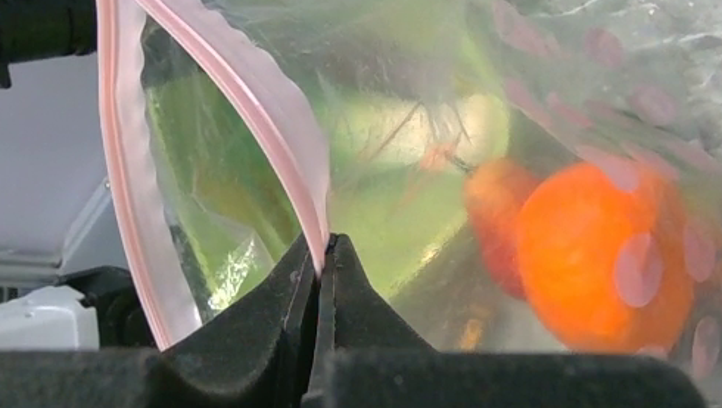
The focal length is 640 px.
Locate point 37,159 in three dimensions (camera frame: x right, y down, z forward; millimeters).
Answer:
(-376, -51, 730)

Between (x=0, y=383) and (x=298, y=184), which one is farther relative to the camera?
(x=298, y=184)

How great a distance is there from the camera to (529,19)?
44.8 centimetres

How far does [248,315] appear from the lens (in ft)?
0.305

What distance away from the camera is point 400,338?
0.085m

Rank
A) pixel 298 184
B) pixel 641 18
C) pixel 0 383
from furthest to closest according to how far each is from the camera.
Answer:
pixel 641 18 → pixel 298 184 → pixel 0 383

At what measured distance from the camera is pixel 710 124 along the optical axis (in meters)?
0.368

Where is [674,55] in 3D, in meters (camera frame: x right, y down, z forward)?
(0.190, -0.090, 0.384)

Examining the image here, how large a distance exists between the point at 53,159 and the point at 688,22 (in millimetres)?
668

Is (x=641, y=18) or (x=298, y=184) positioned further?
(x=641, y=18)

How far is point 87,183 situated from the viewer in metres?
0.792

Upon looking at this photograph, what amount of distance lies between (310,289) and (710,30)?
0.362 m

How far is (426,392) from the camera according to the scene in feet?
0.107

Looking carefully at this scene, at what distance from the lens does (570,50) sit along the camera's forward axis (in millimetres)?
426

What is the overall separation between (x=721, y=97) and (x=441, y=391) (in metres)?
0.396

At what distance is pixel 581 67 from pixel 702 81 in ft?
0.244

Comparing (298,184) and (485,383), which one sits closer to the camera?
(485,383)

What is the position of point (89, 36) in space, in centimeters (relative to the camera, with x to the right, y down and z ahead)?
(-19.3, -11.9, 44.2)

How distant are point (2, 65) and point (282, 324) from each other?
0.400m

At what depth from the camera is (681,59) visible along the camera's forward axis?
38.2cm

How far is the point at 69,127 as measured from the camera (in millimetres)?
719

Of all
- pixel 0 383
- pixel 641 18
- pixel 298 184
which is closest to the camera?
pixel 0 383

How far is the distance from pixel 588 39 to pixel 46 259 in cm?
72.0
